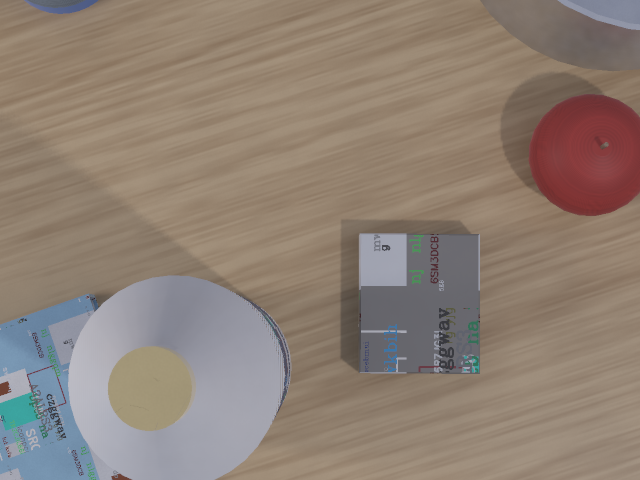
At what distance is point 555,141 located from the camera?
2.408 ft

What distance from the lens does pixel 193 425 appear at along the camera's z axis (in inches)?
19.77

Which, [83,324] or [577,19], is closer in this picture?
[577,19]

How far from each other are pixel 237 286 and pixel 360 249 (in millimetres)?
79

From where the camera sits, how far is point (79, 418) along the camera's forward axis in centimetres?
54.2

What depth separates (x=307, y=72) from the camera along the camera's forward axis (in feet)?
2.603

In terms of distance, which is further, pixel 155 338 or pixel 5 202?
pixel 5 202

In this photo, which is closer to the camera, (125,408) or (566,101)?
(125,408)

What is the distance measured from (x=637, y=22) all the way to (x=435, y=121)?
0.442 ft

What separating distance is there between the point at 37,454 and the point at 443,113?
0.310 m

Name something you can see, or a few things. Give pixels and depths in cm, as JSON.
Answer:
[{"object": "box", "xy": [419, 303], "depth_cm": 75.8}]

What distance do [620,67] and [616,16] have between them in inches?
1.32

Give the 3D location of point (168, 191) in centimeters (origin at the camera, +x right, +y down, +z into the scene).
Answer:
(-9.0, -2.9, 78.8)

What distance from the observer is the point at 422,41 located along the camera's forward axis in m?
0.795

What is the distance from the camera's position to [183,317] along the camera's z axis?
1.701ft

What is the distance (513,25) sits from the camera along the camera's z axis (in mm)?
774

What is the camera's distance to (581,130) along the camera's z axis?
0.728 meters

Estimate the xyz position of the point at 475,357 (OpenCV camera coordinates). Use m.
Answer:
(0.089, 0.067, 0.755)
